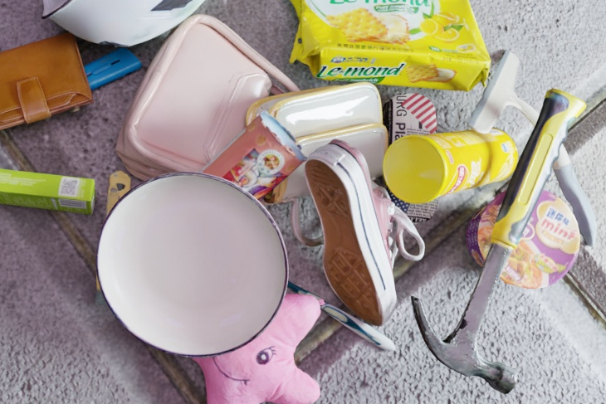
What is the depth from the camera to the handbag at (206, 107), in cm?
89.3
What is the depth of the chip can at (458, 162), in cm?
85.7
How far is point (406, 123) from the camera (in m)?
0.898
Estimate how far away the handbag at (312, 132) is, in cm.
87.7
